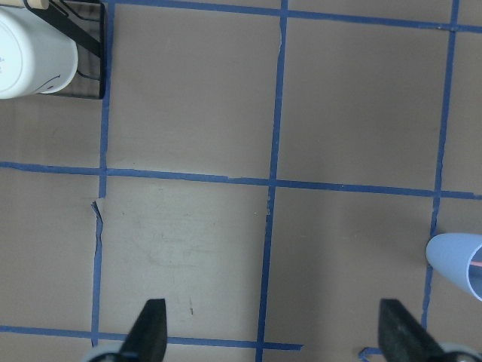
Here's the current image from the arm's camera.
Query: How far across, left or right, is the cup at (454, 253) from the jaws? Measure in cm. No need to be exact.
Result: 25 right
